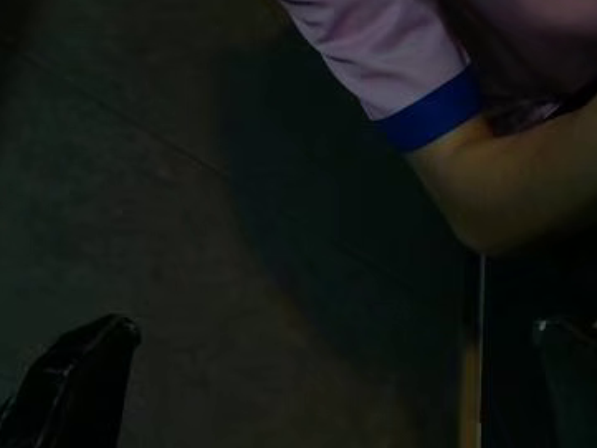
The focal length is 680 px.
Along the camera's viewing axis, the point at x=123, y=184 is 538 mm out.
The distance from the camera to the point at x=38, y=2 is 517 mm.
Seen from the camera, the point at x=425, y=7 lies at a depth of 403 mm.
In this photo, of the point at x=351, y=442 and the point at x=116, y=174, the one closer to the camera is the point at x=116, y=174.
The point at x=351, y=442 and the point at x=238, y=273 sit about 227 mm from each other.
